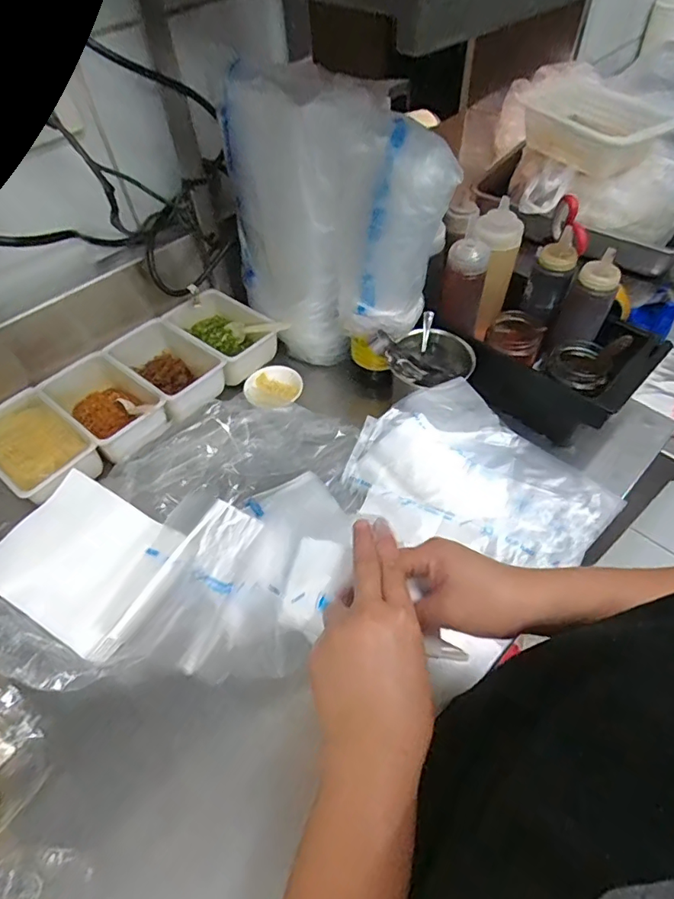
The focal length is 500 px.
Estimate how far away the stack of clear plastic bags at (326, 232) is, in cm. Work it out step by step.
Edges: (309, 62), (309, 365)
Physical span: about 33.8 cm
Span in the image = 365 - 62 = 303 px
Distance from the camera = focal length * physical span / span in the image = 500 * 33.8 / 303 = 55.8 cm
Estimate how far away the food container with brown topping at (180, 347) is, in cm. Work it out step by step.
Edges: (137, 328), (210, 402)
Physical span: about 13.2 cm
Span in the image = sqrt((210 - 137)^2 + (402 - 328)^2) = 104 px
Distance from the camera = focal length * physical span / span in the image = 500 * 13.2 / 104 = 63.5 cm
